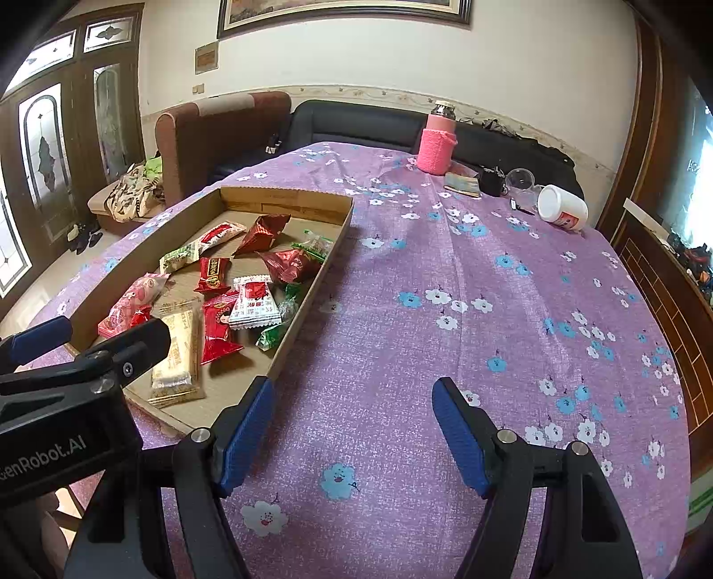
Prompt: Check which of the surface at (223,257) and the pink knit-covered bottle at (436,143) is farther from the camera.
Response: The pink knit-covered bottle at (436,143)

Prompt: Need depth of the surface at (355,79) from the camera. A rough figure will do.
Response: 1327 millimeters

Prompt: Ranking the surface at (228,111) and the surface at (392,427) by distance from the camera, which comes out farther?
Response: The surface at (228,111)

